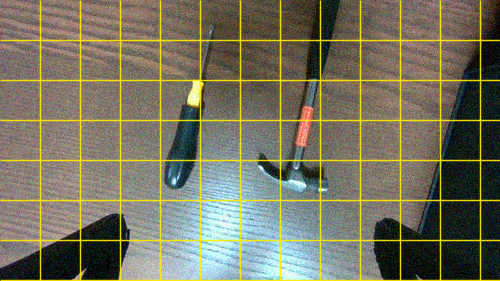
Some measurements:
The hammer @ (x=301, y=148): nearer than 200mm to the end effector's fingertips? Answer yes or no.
Yes

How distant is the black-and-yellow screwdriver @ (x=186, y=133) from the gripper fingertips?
148mm in a straight line.

